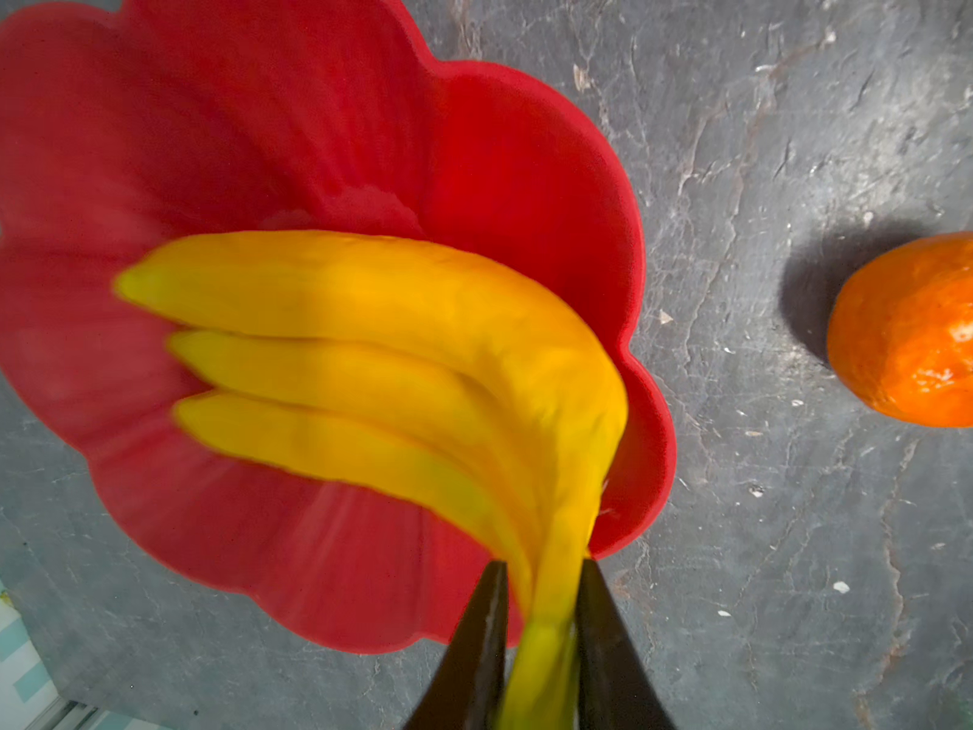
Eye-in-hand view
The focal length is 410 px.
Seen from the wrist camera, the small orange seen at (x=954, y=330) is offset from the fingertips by 12.1 centimetres to the right.
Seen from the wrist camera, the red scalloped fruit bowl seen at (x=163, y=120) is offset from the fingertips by 12.3 centimetres to the left.
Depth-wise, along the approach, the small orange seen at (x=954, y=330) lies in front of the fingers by 4.4 centimetres.
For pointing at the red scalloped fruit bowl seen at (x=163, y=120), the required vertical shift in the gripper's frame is up.
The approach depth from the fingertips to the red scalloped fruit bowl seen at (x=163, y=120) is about 9.3 centimetres.
